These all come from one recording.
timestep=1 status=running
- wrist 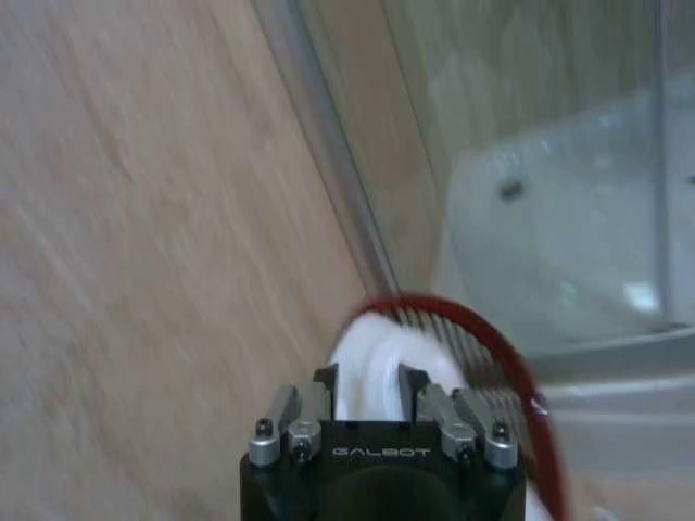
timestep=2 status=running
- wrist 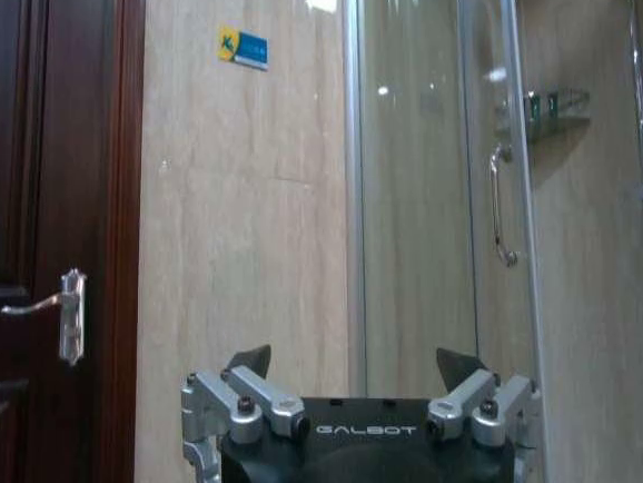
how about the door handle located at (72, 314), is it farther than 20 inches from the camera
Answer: yes
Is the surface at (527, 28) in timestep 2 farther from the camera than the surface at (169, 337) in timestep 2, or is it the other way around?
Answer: surface at (527, 28) in timestep 2
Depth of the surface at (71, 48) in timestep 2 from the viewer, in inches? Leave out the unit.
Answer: 32.4
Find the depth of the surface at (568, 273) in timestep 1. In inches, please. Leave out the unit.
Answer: 19.0
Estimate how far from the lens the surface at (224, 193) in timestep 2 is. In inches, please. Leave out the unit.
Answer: 33.6
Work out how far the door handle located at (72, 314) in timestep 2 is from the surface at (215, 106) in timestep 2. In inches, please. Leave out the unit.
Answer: 17.9
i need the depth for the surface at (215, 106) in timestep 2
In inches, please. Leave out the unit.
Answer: 33.9
